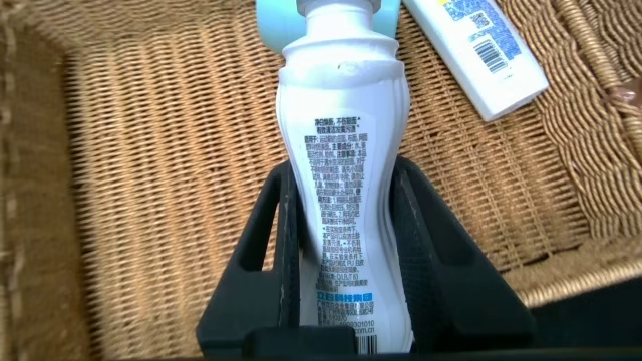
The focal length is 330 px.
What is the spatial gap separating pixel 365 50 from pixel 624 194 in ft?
0.722

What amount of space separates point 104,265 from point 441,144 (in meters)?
0.277

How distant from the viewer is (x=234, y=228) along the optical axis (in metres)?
0.248

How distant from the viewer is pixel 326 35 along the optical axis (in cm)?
9.8

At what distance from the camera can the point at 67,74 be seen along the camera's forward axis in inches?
10.83

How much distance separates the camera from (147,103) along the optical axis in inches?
10.64

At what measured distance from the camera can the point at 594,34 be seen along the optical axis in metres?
0.206

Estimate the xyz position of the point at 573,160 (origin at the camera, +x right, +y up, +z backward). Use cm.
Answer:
(19.2, 1.4, -23.8)

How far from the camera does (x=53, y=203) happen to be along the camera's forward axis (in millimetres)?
230

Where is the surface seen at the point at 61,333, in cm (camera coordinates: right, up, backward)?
(-16.5, -10.1, -21.0)

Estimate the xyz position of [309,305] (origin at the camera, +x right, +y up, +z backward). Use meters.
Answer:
(-0.002, -0.042, -0.108)

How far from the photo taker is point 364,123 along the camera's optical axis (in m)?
0.097

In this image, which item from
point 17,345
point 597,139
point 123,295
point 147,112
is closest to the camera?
point 17,345

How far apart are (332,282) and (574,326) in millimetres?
230

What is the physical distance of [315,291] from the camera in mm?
107

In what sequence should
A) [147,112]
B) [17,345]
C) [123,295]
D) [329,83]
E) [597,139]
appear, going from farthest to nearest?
[147,112]
[123,295]
[597,139]
[17,345]
[329,83]

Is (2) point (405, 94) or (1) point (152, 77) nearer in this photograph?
(2) point (405, 94)

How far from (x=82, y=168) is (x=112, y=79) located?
8.0cm

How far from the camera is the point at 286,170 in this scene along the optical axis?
0.378 ft

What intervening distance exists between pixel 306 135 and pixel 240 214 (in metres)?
0.164

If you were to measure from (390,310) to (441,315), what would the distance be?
0.035 meters

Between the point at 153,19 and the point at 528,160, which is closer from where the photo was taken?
the point at 528,160
